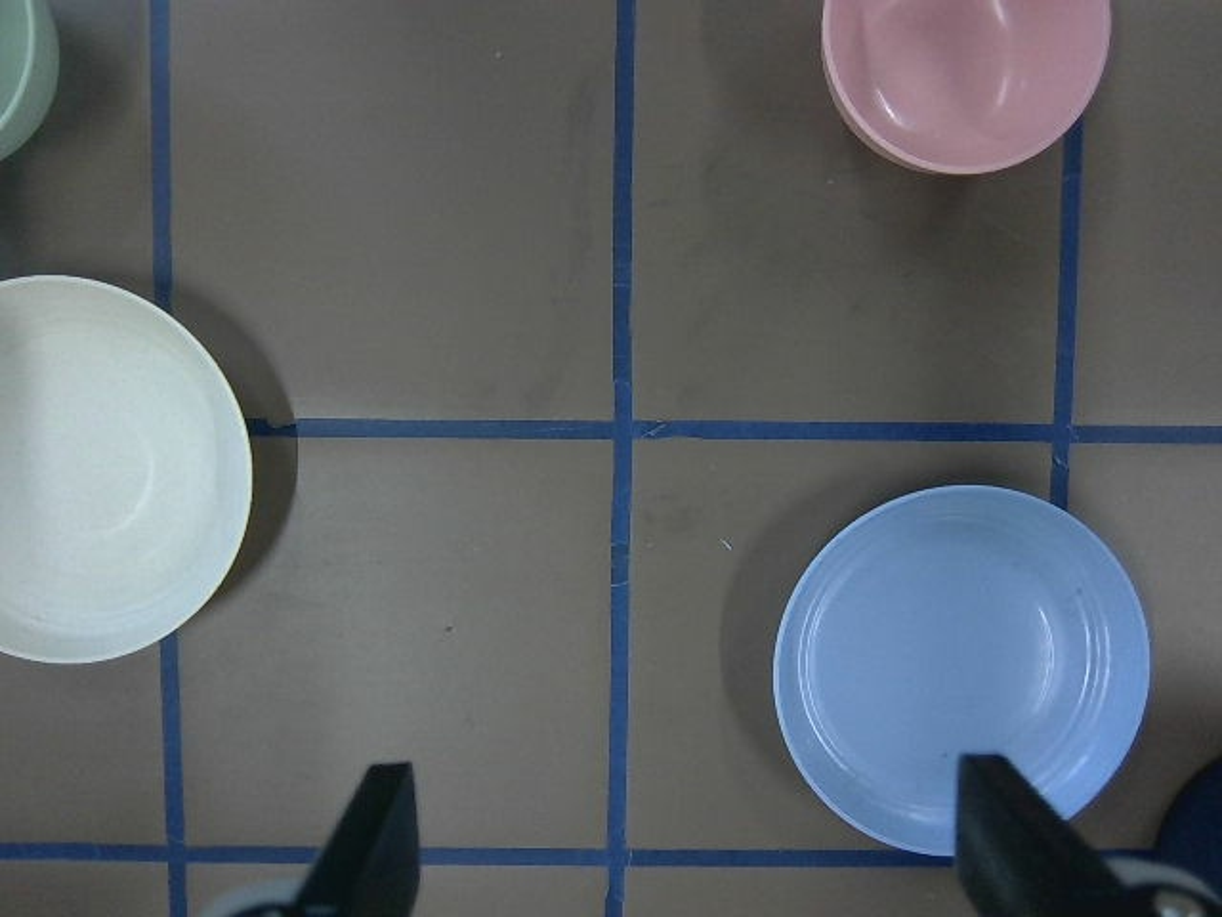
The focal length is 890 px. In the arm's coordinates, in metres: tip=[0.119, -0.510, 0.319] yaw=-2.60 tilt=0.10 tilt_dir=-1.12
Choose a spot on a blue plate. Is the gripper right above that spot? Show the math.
Blue plate: at (965, 619)
Going straight down, the gripper lands at: (634, 558)
Error right in the picture: about 0.180 m
Error up in the picture: about -0.037 m
Picture right, in the arm's axes = (cos(yaw), sin(yaw)) = (cos(-2.60), sin(-2.60)) = (-0.857, -0.516)
Picture up, in the arm's axes = (-sin(yaw), cos(yaw)) = (0.516, -0.857)
Move = error right * picture right + error up * picture up = 0.180 * (-0.857, -0.516) + (-0.037) * (0.516, -0.857) = (-0.173, -0.061) m
New position = tip + move = (0.119, -0.510) + (-0.173, -0.061) = (-0.054, -0.571) m
Distance to move = sqrt((-0.173)^2 + (-0.061)^2) = 0.183 m
Lined up (within 0.02 m)? 0.183 >= 0.02, so no
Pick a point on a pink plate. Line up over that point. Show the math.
Pink plate: at (957, 86)
Going straight down, the gripper lands at: (634, 558)
Error right in the picture: about 0.172 m
Error up in the picture: about 0.245 m
Picture right, in the arm's axes = (cos(yaw), sin(yaw)) = (cos(-2.60), sin(-2.60)) = (-0.857, -0.516)
Picture up, in the arm's axes = (-sin(yaw), cos(yaw)) = (0.516, -0.857)
Move = error right * picture right + error up * picture up = 0.172 * (-0.857, -0.516) + 0.245 * (0.516, -0.857) = (-0.021, -0.299) m
New position = tip + move = (0.119, -0.510) + (-0.021, -0.299) = (0.098, -0.809) m
Distance to move = sqrt((-0.021)^2 + (-0.299)^2) = 0.300 m
Lined up before moving (within 0.02 m)? 0.300 >= 0.02, so no
